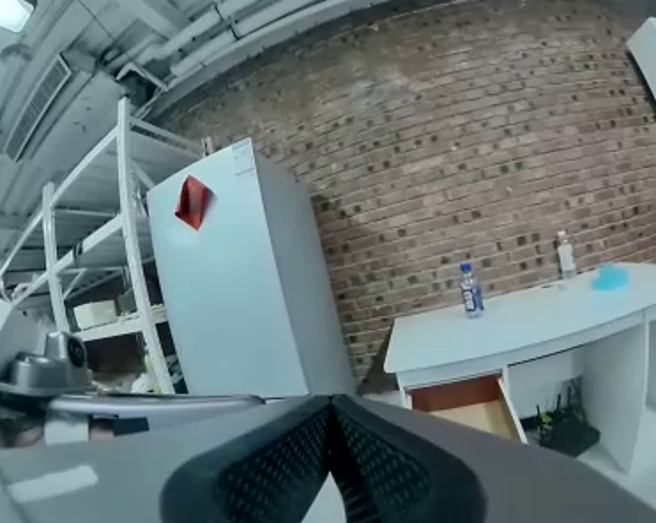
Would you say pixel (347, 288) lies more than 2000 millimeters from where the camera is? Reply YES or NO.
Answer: NO
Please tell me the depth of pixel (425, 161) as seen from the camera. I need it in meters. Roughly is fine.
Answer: 1.22 meters
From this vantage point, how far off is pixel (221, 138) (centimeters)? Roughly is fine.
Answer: 157 centimeters
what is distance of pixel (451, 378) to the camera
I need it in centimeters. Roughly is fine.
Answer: 70 centimeters
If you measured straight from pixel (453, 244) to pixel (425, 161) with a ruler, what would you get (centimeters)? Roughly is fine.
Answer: 43 centimeters
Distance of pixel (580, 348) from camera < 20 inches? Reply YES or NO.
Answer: NO
